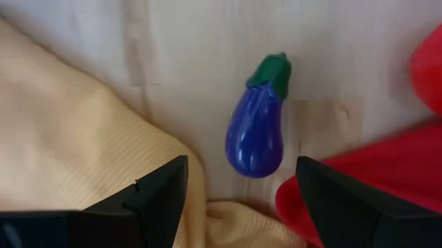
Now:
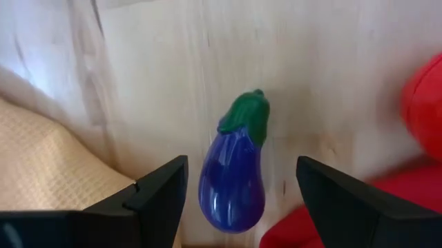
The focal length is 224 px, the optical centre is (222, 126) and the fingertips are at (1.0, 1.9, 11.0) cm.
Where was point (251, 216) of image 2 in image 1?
[270, 165]
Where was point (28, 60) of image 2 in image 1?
[81, 29]
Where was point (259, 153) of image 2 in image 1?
[280, 106]
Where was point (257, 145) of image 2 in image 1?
[279, 98]
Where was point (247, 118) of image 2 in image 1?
[271, 76]
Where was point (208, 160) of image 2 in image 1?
[236, 111]
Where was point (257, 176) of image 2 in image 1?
[278, 127]
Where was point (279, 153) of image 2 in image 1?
[298, 115]
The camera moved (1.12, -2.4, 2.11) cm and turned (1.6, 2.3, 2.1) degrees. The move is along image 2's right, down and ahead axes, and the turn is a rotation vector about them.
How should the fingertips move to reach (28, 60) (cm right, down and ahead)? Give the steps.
Match in image 1: (81, 29)
Lens distortion: small
Corrected for the turn = (81, 29) rotated by (-1.6, -2.3, -2.1) degrees = (66, 39)
Shift in x = 66 - 28 = 38 px
Pixels from centre = 66 - 222 = -156 px
Depth = (focal length × move right - pixels from centre × move ahead) / shift = (224 × 1.12 - (-156) × 2.11) / 38 = (250.88 - (-329.16)) / 38 = 580.04 / 38 = 15.3 cm
Right of the camera = (x - centre x) × depth / focal length = (28 - 222) × 15.3 / 224 = -13.3 cm
Down from the camera = (y - centre y) × depth / focal length = (60 - 126) × 15.3 / 224 = -4.5 cm
From the fingertips = (right, down, depth) - fingertips = (-13.3, -4.5, 15.3) - (1.0, 1.9, 11.0) = (-14.3, -6.4, 4.3) cm
Between the fingers? no
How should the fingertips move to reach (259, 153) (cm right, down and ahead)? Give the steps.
Match in image 1: (280, 106)
Lens distortion: small
Corrected for the turn = (280, 106) rotated by (-1.6, -2.3, -2.1) degrees = (270, 111)
Shift in y = 111 - 153 = -42 px
Pixels from centre = 111 - 126 = -15 px
Depth = (focal length × move down - pixels from centre × move ahead) / shift = (224 × (-2.4) - (-15) × 2.11) / (-42) = (-537.6 - (-31.65)) / (-42) = -505.95 / (-42) = 12.0 cm
Right of the camera = (x - centre x) × depth / focal length = (259 - 222) × 12.0 / 224 = 2.0 cm
Down from the camera = (y - centre y) × depth / focal length = (153 - 126) × 12.0 / 224 = 1.4 cm
From the fingertips = (right, down, depth) - fingertips = (2.0, 1.4, 12.0) - (1.0, 1.9, 11.0) = (1.0, -0.5, 1.0) cm
Between the fingers? maybe
